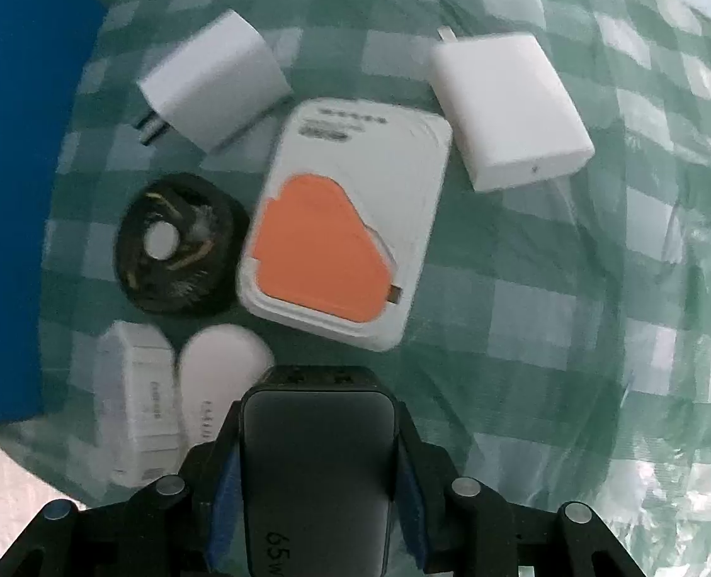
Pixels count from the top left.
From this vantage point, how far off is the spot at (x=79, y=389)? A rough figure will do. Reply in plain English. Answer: 6 in.
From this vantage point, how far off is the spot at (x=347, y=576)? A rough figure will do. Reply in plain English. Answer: 3 in.
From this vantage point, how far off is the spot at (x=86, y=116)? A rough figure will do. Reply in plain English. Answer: 7 in.
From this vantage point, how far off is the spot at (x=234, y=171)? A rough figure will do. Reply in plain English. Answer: 7 in.
